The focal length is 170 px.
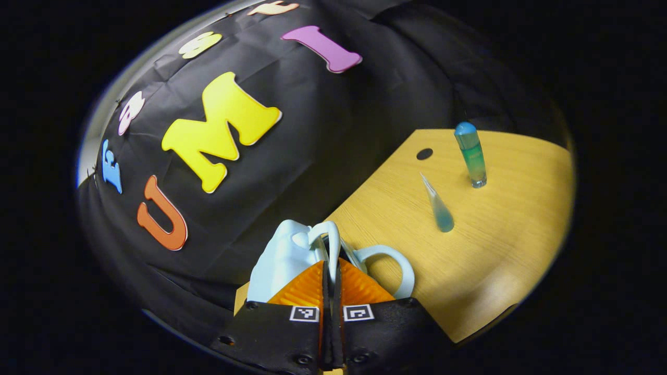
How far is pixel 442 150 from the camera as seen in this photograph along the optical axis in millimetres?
379

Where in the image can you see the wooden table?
[501,250]

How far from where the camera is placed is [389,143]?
0.490 m

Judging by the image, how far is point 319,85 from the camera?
0.372m

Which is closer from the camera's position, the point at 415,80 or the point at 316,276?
the point at 316,276

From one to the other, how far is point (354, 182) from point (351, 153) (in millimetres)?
98

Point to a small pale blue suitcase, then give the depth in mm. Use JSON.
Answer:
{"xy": [281, 261], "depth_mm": 145}

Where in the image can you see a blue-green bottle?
[471,155]

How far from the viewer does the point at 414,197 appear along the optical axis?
346 mm

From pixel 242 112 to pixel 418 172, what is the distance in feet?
1.656

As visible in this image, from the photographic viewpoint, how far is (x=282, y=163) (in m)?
0.418

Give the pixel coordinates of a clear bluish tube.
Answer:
(439, 206)

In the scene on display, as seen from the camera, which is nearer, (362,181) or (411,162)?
(411,162)

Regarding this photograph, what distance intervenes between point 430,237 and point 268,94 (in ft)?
1.751

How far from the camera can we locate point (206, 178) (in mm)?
375

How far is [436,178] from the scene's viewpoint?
0.336 m

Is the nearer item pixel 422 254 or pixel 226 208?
pixel 422 254

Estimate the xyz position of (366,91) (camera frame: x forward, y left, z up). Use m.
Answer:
(0.410, -0.100, 0.336)

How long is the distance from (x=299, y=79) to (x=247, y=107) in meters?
0.167

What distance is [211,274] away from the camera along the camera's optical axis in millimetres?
454

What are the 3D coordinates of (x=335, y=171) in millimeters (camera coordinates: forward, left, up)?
(471, -9, 58)
